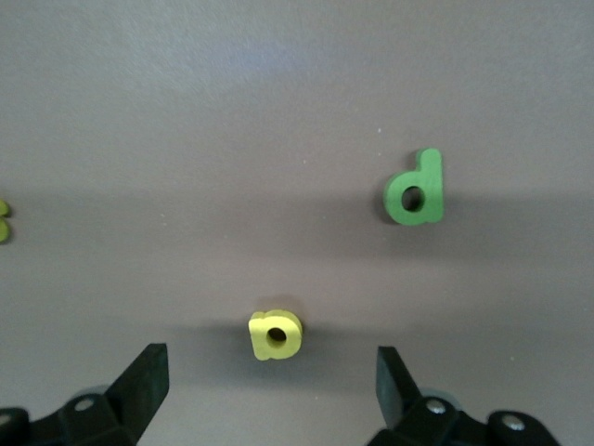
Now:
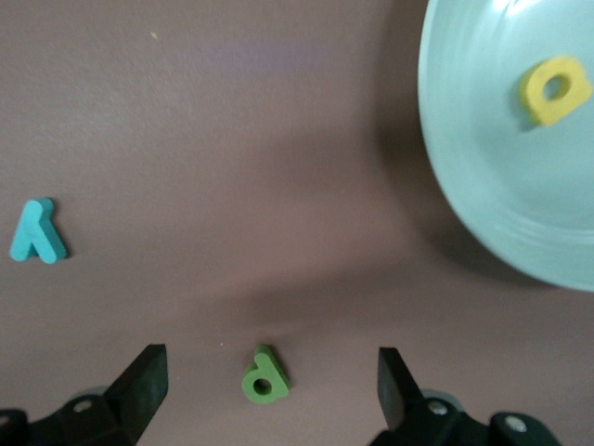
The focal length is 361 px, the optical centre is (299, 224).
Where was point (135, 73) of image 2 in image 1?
out of view
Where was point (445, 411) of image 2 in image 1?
on the gripper
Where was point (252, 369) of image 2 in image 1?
[410, 171]
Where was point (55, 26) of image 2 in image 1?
out of view
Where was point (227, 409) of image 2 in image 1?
[347, 225]
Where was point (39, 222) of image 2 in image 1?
out of view
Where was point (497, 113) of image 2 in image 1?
out of view
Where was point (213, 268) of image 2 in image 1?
[418, 18]
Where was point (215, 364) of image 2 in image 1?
[360, 156]
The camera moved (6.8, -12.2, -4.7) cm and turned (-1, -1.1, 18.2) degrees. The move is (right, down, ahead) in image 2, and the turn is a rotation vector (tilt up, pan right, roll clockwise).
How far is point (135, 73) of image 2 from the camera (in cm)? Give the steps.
Same point in image 1: out of view, so can't triangulate
Depth: about 16.3 cm
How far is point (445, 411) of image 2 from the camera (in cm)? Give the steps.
Same point in image 1: it moves with the camera, so can't triangulate
Depth: about 10.2 cm
